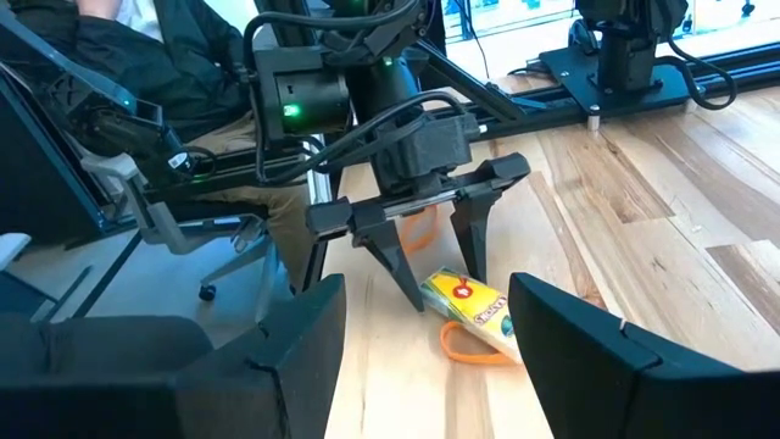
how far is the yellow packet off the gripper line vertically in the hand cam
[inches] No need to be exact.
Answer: down by 4
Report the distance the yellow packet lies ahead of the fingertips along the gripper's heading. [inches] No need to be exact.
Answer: 6
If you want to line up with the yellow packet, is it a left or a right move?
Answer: right
